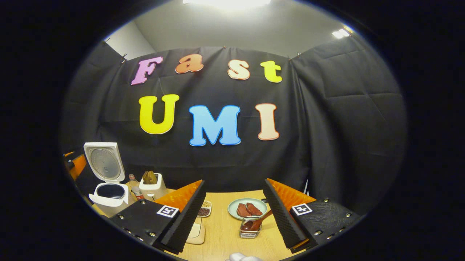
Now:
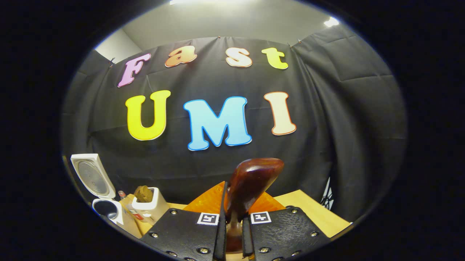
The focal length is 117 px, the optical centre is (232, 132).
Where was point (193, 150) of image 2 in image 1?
[193, 145]
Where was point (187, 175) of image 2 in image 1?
[185, 165]
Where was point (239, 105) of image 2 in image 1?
[234, 113]
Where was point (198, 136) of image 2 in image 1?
[199, 134]
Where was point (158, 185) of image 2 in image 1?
[161, 172]
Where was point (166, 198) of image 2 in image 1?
[166, 183]
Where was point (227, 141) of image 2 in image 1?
[221, 141]
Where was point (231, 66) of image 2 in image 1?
[231, 78]
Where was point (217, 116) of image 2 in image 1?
[215, 120]
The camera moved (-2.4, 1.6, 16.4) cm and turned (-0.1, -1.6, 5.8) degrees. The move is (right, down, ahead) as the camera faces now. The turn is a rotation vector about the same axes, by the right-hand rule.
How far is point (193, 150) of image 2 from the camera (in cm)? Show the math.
Same point in image 1: (193, 145)
Lens distortion: small
Corrected for the turn = (193, 145) rotated by (0.1, 1.6, -5.8) degrees = (198, 148)
Shift in x = 198 - 193 = 5 px, too small to triangulate
Estimated depth ≈ 56.8 cm
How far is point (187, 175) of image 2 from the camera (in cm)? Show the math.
Same point in image 1: (185, 165)
Lens distortion: too large to triangulate
Estimated depth ≈ 55.7 cm
